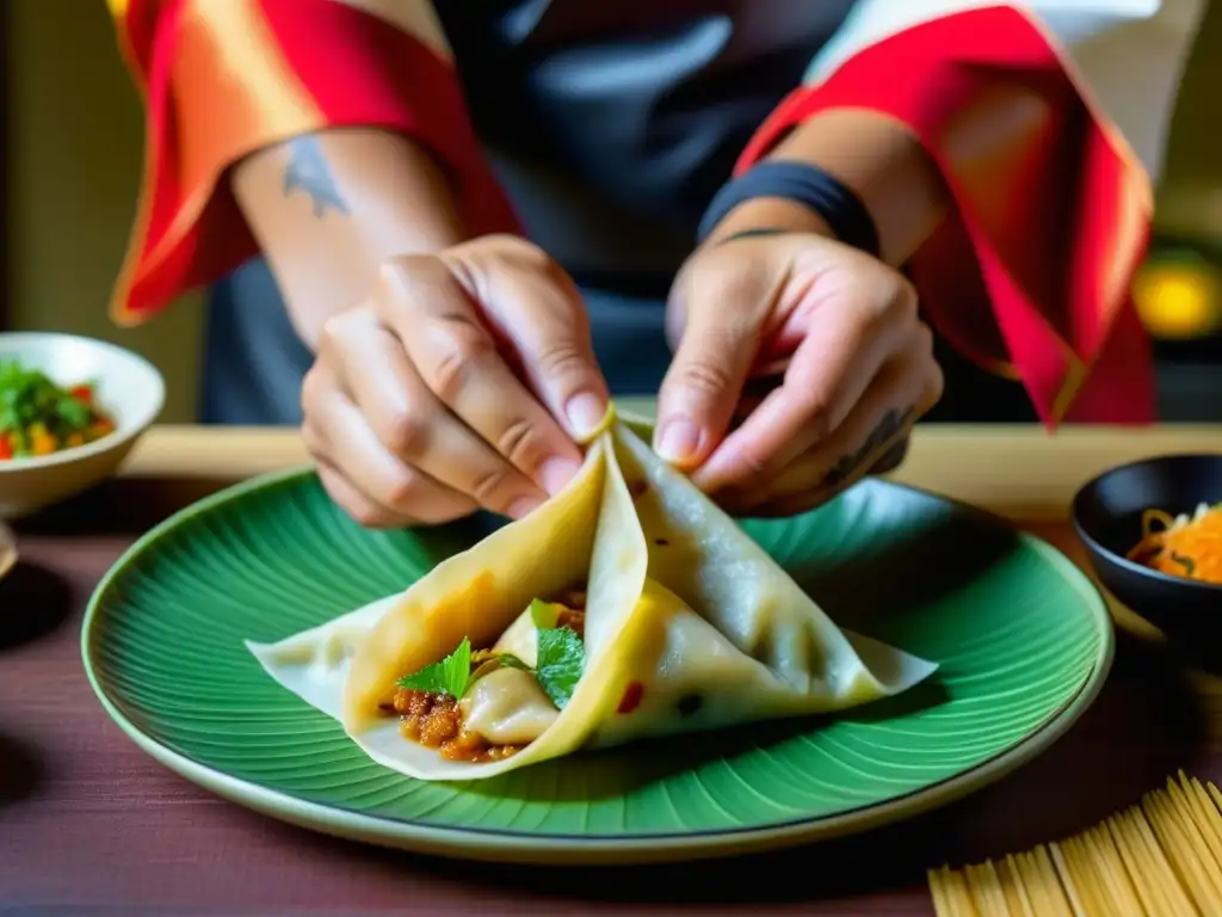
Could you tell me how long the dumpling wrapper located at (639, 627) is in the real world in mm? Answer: 203 mm.
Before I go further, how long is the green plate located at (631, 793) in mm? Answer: 289 mm.
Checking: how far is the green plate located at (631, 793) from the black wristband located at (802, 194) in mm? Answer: 275 mm.
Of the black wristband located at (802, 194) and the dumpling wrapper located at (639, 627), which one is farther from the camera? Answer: The black wristband.
